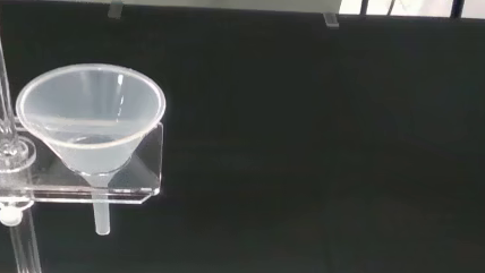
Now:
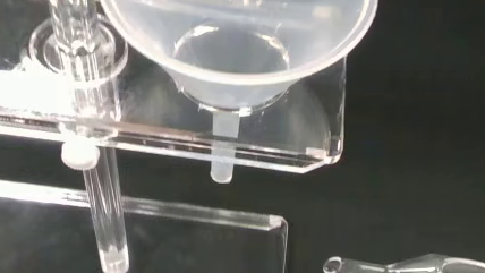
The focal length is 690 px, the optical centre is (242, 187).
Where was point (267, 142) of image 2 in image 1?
[121, 186]
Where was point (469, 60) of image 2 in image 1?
[287, 168]
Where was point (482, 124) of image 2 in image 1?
[297, 206]
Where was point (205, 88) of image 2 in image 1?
[79, 155]
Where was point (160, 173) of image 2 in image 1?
[69, 261]
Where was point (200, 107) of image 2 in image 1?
[81, 175]
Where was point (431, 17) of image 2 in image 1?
[259, 143]
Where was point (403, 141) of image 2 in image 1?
[244, 222]
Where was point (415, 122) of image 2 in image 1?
[251, 210]
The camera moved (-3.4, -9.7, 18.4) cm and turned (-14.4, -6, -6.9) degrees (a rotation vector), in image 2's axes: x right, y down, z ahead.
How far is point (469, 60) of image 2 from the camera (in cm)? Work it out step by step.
Match in image 1: (287, 168)
Lens distortion: small
With the camera's turn undone = (287, 168) rotated by (14.4, 6, 6.9) degrees = (377, -1)
Parallax in x = 377 - 469 = -92 px
Pixels from centre = 377 - 242 = 135 px
Depth = (focal length * move right - pixels from centre * move ahead) / parallax = (690 * (-3.4) - 135 * 18.4) / (-92) = (-2346 - 2484) / (-92) = -4830 / (-92) = 52.5 cm
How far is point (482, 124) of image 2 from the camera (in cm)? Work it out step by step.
Match in image 1: (297, 206)
Lens distortion: small
With the camera's turn undone = (297, 206) rotated by (14.4, 6, 6.9) degrees = (381, 41)
Parallax in x = 381 - 482 = -101 px
Pixels from centre = 381 - 242 = 139 px
Depth = (focal length * move right - pixels from centre * move ahead) / parallax = (690 * (-3.4) - 139 * 18.4) / (-101) = (-2346 - 2557.6) / (-101) = -4903.6 / (-101) = 48.6 cm
